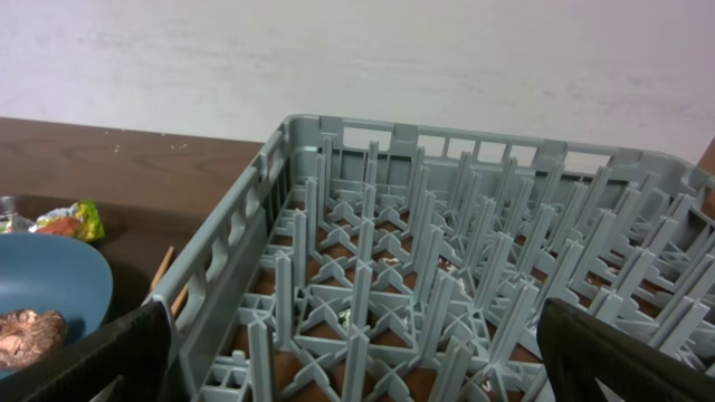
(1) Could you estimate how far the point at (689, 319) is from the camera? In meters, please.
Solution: 0.225 m
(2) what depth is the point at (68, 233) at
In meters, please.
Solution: 0.326 m
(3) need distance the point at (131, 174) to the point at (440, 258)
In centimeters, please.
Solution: 41.9 cm
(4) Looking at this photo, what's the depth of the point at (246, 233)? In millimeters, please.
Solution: 303 mm
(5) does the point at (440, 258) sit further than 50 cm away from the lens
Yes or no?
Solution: no
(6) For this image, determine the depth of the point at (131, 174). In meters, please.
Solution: 0.489 m
